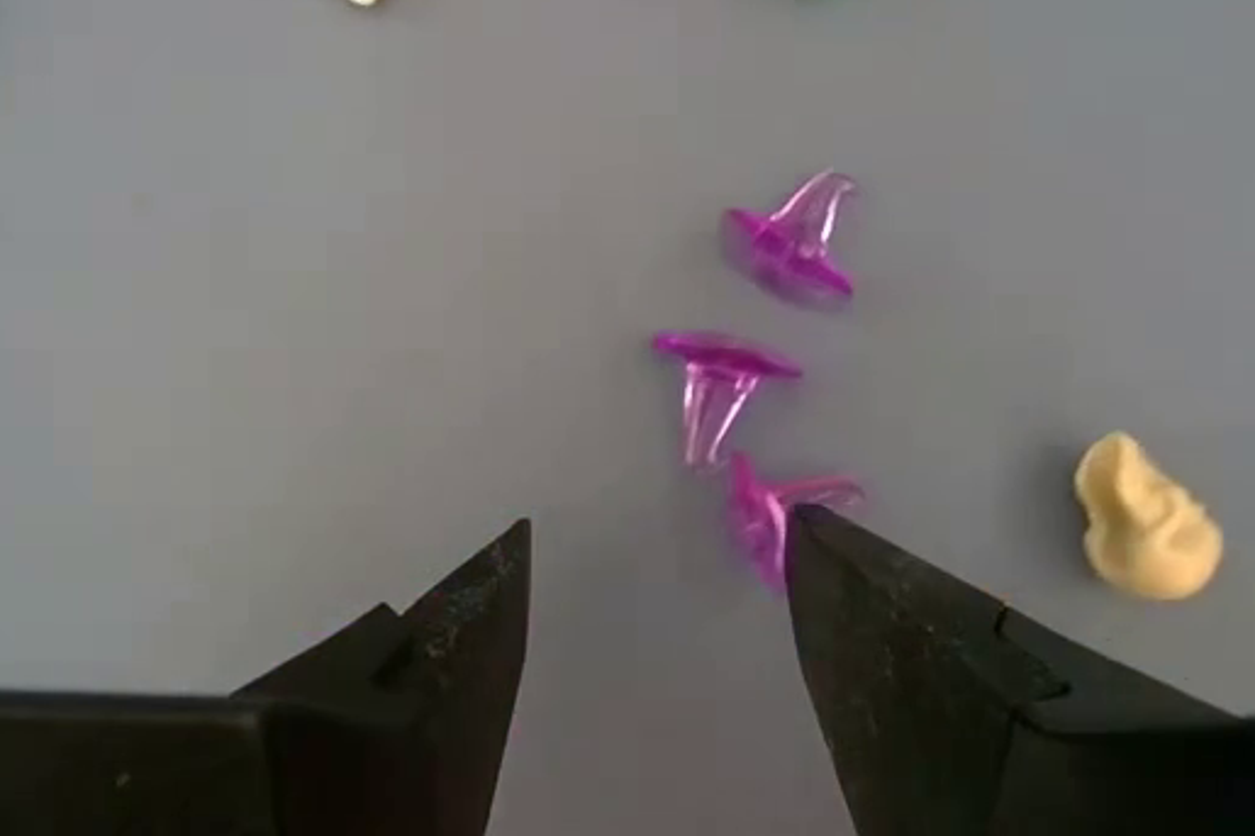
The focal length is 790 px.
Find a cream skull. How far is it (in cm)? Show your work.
Pixel: (1146, 520)
Edge pixels: (1094, 570), (1179, 482)
Size in pixels = √((1179 − 1094)² + (570 − 482)²) = 122 px
Real size ≈ 1.7 cm
Distance = focal length × real size / size in pixels = 790 × 1.7 / 122 = 11.0 cm
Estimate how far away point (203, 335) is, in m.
0.135
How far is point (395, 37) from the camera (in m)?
0.136
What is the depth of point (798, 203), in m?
0.129
